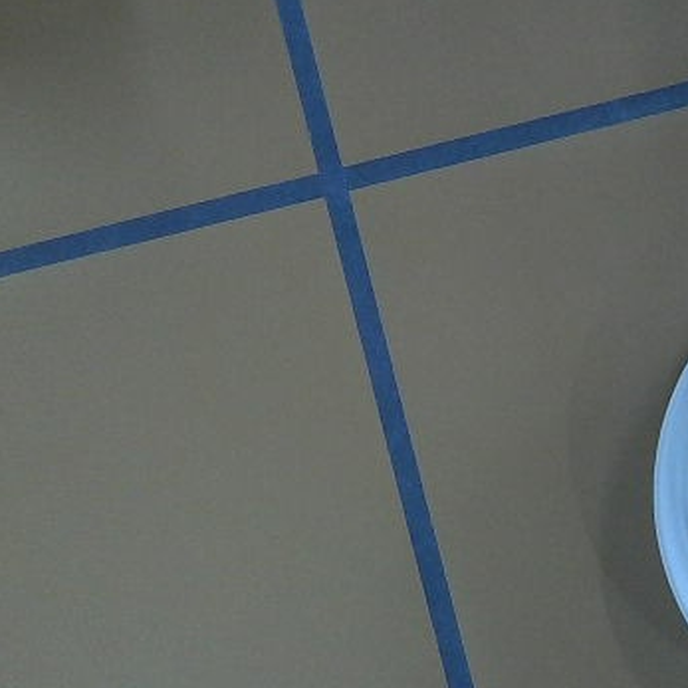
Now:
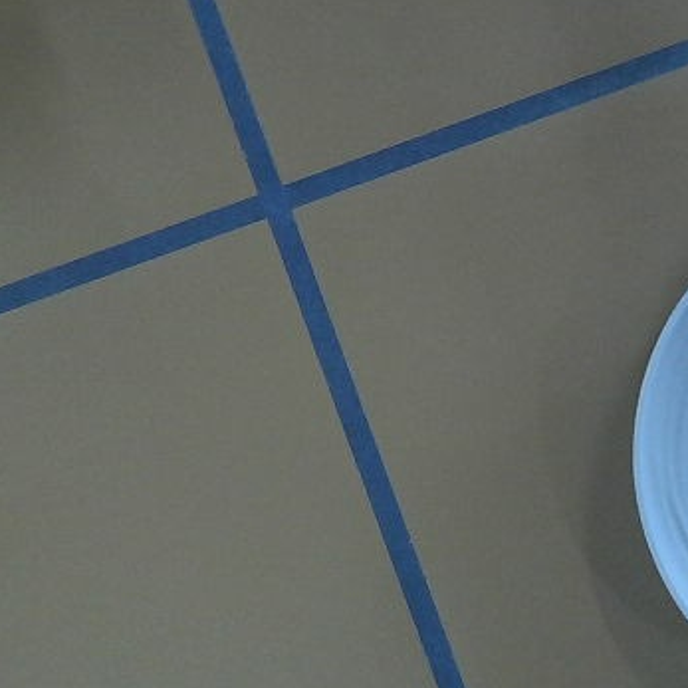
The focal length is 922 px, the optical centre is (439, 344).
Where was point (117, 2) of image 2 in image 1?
out of view
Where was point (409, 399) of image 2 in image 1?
[443, 387]
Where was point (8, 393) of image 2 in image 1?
[61, 339]
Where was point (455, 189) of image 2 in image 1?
[509, 188]
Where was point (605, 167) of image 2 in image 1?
[658, 182]
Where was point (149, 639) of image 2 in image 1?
[170, 589]
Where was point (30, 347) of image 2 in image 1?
[86, 298]
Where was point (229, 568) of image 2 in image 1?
[253, 529]
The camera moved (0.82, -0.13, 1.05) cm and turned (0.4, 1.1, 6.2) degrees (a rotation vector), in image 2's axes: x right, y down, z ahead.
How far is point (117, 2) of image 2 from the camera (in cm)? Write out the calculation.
In image 1: out of view, so can't triangulate
Estimated depth ~ 35.3 cm
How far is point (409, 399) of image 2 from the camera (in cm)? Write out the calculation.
In image 1: (443, 387)
Lens distortion: small
Without the rotation = (443, 387) rotated by (-0.4, -1.1, -6.2) degrees = (430, 394)
Disparity in x = 430 - 409 = 21 px
Pixels from centre = 430 - 439 = -9 px
Depth = (focal length * move right - pixels from centre * move ahead) / disparity = (922 * 0.82 - (-9) * 1.05) / 21 = (756.04 - (-9.45)) / 21 = 765.49 / 21 = 36.5 cm
